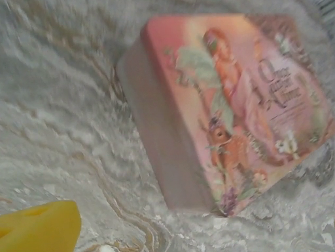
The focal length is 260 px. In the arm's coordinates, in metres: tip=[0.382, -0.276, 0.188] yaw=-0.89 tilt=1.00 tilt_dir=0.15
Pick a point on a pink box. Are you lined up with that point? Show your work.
Pink box: at (234, 105)
Spot straight below the gripper: (85, 216)
Gap right in the picture: about 0.096 m
Gap up in the picture: about 0.097 m
Picture right, in the arm's axes = (cos(yaw), sin(yaw)) = (cos(-0.89), sin(-0.89)) = (0.629, -0.777)
Picture up, in the arm's axes = (-sin(yaw), cos(yaw)) = (0.777, 0.629)
Move = gap right * picture right + gap up * picture up = 0.096 * (0.629, -0.777) + 0.097 * (0.777, 0.629) = (0.136, -0.014) m
Goal = tip + move = (0.382, -0.276) + (0.136, -0.014) = (0.518, -0.290) m
Length of the move = sqrt(0.136^2 + (-0.014)^2) = 0.137 m
Lined up (within 0.02 m)? 0.137 >= 0.02, so no
